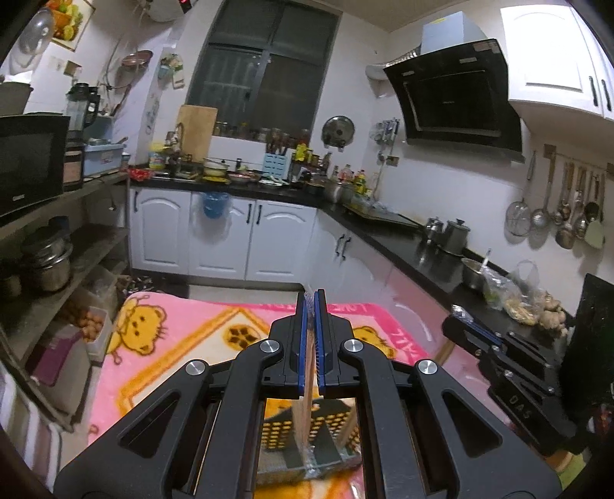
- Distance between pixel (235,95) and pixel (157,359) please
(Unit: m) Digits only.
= 2.09
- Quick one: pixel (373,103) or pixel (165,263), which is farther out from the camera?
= pixel (373,103)
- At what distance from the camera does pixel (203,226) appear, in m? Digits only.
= 1.40
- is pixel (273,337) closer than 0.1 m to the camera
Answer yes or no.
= Yes.
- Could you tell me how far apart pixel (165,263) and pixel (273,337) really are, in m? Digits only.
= 1.63
